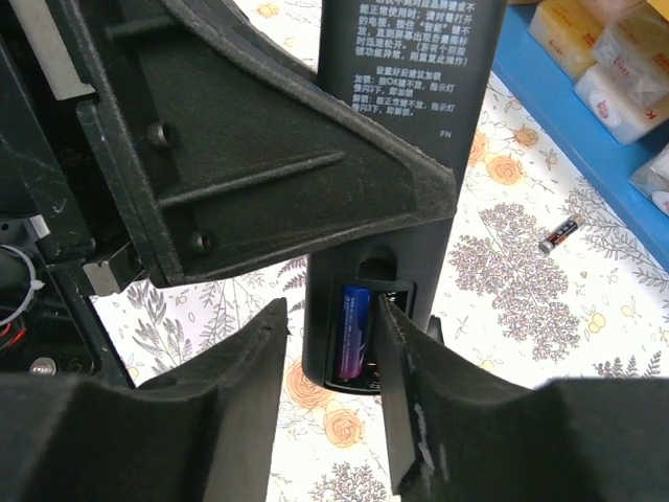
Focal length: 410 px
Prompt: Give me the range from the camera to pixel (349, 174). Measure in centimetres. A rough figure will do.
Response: 11

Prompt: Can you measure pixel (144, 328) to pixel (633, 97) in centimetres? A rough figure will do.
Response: 42

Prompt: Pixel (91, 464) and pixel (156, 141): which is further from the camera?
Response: pixel (156, 141)

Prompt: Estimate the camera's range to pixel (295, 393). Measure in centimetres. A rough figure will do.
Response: 31

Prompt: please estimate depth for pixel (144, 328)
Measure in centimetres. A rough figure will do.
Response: 32

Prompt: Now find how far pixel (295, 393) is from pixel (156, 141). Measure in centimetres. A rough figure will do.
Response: 25

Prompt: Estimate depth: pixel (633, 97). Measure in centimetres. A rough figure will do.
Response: 31

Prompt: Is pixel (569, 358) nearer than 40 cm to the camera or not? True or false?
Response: True

